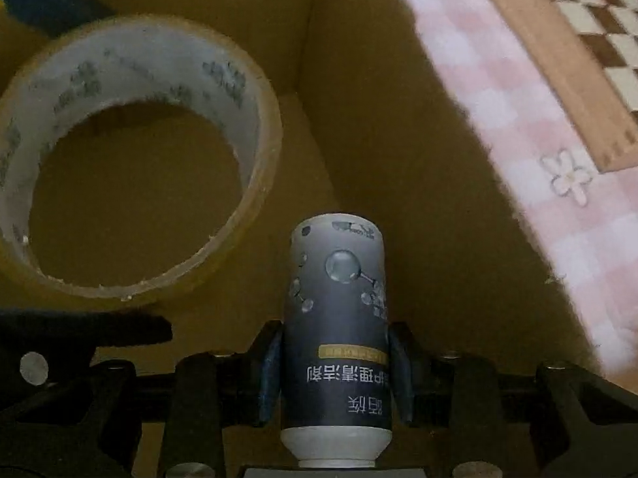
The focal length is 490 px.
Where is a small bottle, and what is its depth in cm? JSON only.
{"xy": [334, 349], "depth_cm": 11.8}
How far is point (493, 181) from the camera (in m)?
0.116
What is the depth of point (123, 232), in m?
0.208
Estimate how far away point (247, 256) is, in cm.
21.2
